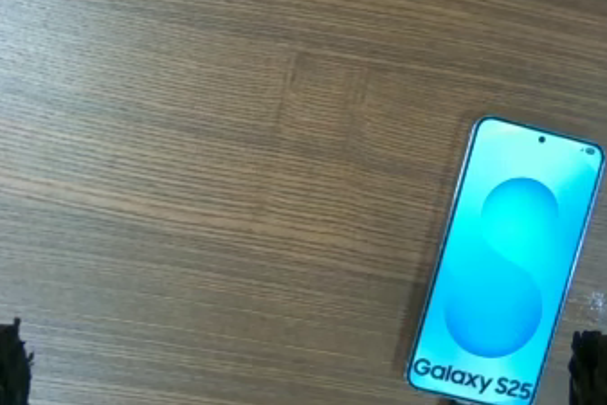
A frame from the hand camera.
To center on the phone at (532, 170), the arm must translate right.
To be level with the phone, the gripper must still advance 19.3 cm.
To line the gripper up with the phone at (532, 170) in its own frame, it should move 11.3 cm right and 6.5 cm down.
